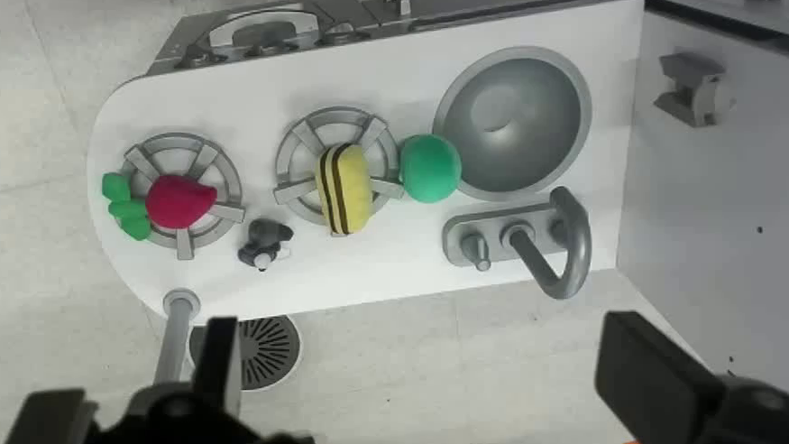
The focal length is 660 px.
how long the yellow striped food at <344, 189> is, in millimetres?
I'd say 87 millimetres.
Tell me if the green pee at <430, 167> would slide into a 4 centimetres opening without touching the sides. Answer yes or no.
no
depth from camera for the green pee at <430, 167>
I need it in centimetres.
65.7 centimetres.
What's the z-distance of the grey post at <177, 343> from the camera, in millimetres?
735 millimetres from the camera.
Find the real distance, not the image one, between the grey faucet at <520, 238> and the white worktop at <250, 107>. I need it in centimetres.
roughly 32.0 centimetres
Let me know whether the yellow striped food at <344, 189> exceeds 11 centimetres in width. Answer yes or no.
no
